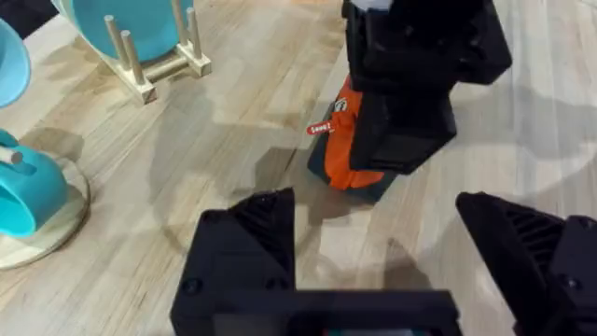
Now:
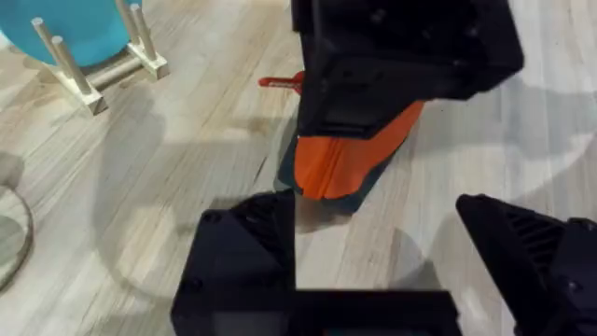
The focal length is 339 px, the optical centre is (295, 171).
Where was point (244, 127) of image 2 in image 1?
[277, 121]
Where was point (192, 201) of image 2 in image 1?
[230, 182]
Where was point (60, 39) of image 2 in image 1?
[128, 33]
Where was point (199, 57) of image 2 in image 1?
[237, 59]
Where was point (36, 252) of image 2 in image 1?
[93, 215]
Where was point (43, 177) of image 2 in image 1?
[99, 154]
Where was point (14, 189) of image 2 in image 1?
[75, 162]
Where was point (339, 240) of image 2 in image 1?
[361, 226]
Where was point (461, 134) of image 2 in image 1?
[475, 139]
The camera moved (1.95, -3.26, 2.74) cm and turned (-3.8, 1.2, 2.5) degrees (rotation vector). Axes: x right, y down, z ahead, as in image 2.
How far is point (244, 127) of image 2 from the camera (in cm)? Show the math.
In image 1: (277, 121)
Lens distortion: small
Corrected for the turn = (277, 121) rotated by (3.8, -1.2, -2.5) degrees = (267, 99)
Disparity in y = 99 - 127 = -28 px
Pixels from centre = 99 - 171 = -72 px
Depth = (focal length * move down - pixels from centre * move ahead) / disparity = (339 * (-3.26) - (-72) * 2.74) / (-28) = (-1105.14 - (-197.28)) / (-28) = -907.86 / (-28) = 32.4 cm
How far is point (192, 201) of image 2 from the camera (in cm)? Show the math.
In image 1: (230, 182)
Lens distortion: small
Corrected for the turn = (230, 182) rotated by (3.8, -1.2, -2.5) degrees = (223, 163)
Disparity in y = 163 - 201 = -38 px
Pixels from centre = 163 - 171 = -8 px
Depth = (focal length * move down - pixels from centre * move ahead) / disparity = (339 * (-3.26) - (-8) * 2.74) / (-38) = (-1105.14 - (-21.92)) / (-38) = -1083.22 / (-38) = 28.5 cm
